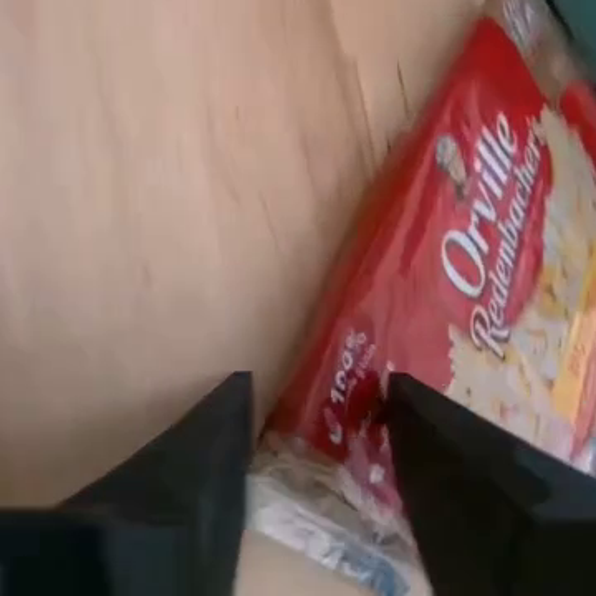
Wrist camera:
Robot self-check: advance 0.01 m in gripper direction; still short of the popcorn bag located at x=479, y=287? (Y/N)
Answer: Y.
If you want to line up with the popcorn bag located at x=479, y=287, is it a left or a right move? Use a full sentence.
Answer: Aligning the TCP with the popcorn bag located at x=479, y=287 requires a shift to the right.
